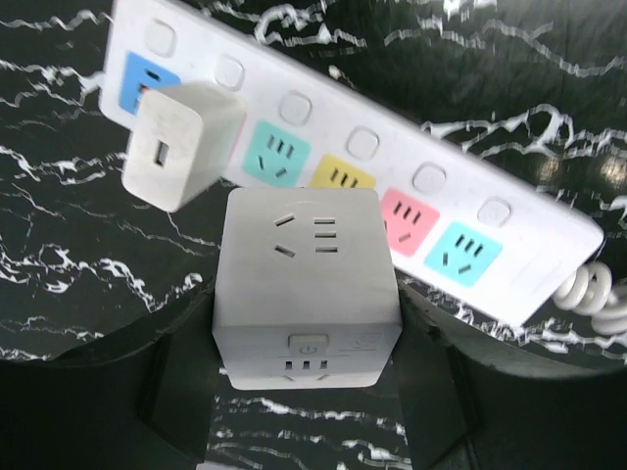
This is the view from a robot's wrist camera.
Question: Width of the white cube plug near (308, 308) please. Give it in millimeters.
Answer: roughly 57 mm

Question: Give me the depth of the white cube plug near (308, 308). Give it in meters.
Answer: Looks like 0.115 m.

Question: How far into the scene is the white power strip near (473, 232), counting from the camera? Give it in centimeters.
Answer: I'd say 22.0 cm.

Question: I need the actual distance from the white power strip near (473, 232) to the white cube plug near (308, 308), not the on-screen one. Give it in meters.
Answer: Estimated: 0.143 m.

